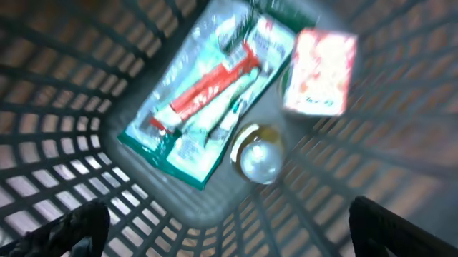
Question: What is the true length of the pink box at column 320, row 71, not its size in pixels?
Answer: 8.0 cm or so.

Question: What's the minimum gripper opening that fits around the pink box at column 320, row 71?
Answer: 5.7 cm

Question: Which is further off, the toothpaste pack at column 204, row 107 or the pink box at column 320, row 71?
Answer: The toothpaste pack is further away.

